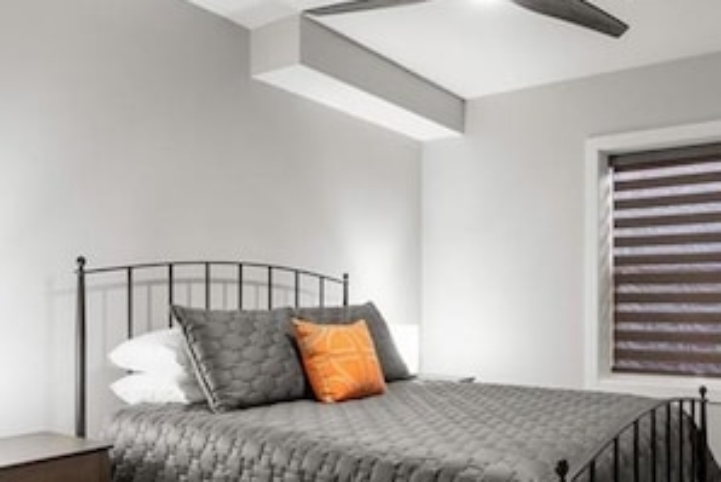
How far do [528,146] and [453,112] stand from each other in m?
0.57

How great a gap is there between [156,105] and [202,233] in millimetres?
620

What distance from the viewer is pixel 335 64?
13.0 feet

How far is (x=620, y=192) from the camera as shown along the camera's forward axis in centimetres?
441

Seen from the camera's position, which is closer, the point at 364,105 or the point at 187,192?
the point at 187,192

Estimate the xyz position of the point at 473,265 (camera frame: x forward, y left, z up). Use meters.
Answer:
(4.86, -0.80, -0.18)

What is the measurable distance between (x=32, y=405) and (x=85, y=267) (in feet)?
1.95

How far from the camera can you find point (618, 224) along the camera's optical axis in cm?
440

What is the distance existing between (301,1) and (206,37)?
1.68ft

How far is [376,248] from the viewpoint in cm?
474

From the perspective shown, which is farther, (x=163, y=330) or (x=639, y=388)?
(x=639, y=388)

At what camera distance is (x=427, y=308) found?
506 centimetres

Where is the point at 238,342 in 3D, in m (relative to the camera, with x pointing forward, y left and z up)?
(2.95, 0.48, -0.42)

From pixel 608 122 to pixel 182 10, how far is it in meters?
2.46

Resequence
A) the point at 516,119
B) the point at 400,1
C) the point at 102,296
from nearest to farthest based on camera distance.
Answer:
1. the point at 400,1
2. the point at 102,296
3. the point at 516,119

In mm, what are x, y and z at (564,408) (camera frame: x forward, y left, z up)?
(2620, -798, -650)

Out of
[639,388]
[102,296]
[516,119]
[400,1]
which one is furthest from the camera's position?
[516,119]

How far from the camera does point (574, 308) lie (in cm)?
434

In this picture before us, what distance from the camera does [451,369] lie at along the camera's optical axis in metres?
4.88

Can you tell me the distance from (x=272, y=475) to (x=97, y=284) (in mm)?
1470

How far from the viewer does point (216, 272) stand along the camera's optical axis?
3723mm

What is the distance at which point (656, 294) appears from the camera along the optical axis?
418 centimetres

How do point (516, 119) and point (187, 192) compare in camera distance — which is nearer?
point (187, 192)
